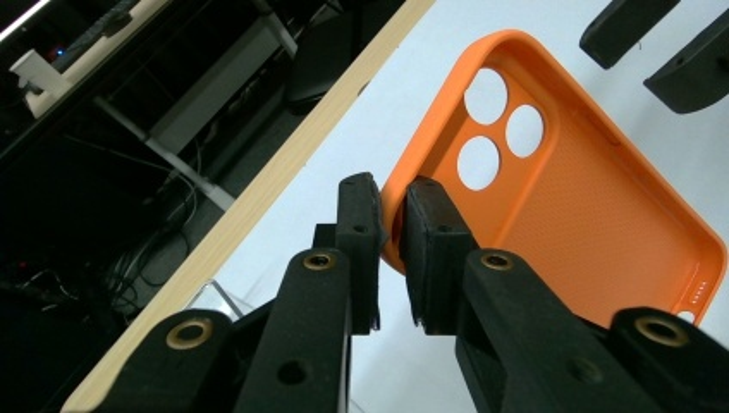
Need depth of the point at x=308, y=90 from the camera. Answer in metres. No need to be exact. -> 0.99 metres
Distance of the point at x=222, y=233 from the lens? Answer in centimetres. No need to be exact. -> 48 centimetres
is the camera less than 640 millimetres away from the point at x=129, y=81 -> No
